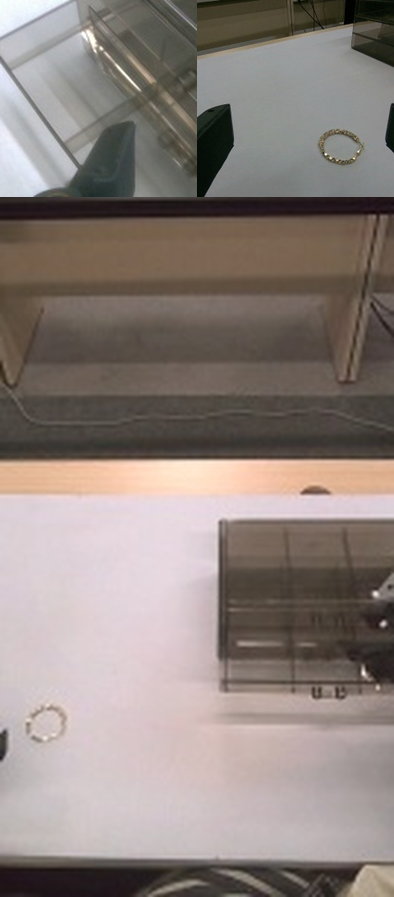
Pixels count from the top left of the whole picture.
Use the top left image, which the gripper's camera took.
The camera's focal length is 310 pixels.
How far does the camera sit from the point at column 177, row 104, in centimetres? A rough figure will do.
18
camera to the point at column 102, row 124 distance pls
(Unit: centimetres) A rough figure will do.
23
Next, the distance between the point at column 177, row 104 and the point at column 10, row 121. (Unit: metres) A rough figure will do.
0.12
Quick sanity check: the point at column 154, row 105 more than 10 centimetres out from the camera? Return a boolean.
true
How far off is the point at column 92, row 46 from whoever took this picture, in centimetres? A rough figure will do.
25
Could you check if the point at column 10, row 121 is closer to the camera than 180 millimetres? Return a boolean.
false
